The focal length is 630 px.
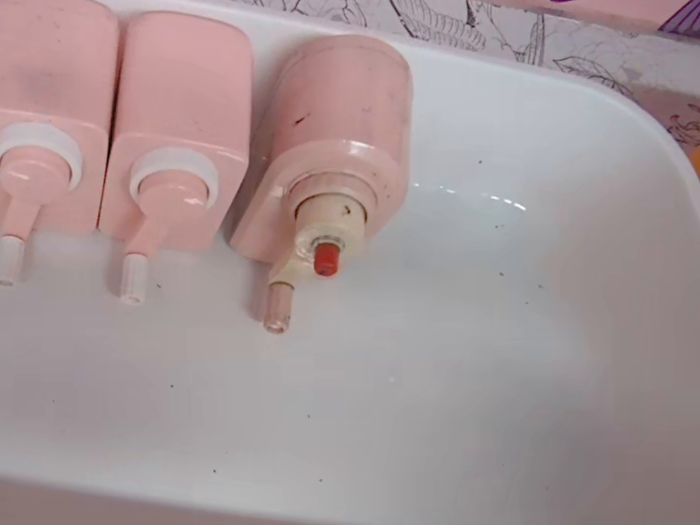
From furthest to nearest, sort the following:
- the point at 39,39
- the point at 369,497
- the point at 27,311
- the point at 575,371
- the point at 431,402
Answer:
the point at 575,371
the point at 431,402
the point at 369,497
the point at 27,311
the point at 39,39

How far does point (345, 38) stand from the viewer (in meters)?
0.274

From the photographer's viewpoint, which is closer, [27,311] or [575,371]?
[27,311]

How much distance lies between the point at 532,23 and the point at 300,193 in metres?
0.276

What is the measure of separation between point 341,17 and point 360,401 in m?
0.226

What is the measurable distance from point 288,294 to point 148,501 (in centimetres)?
10.3

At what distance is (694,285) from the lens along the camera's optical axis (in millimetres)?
315

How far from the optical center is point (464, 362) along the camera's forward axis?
1.087 ft

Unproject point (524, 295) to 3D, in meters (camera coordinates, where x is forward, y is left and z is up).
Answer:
(0.362, -0.080, -0.017)

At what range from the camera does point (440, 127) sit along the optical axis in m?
0.335

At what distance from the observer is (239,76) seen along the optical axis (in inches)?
10.00

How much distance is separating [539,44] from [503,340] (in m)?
0.205

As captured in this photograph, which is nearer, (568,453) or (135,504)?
(135,504)

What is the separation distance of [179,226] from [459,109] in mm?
142

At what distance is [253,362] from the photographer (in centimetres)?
28.3

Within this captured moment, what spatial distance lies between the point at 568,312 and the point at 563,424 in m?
0.056

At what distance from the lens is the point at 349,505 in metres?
0.275

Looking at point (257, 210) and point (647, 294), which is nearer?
point (257, 210)

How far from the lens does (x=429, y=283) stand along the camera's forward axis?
34.3cm

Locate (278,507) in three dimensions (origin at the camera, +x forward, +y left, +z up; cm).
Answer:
(26.1, 3.0, -9.5)

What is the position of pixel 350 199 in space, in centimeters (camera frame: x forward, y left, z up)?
(25.3, 0.2, 2.2)

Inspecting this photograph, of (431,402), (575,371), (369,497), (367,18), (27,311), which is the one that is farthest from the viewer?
(367,18)

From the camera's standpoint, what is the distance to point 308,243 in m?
0.258
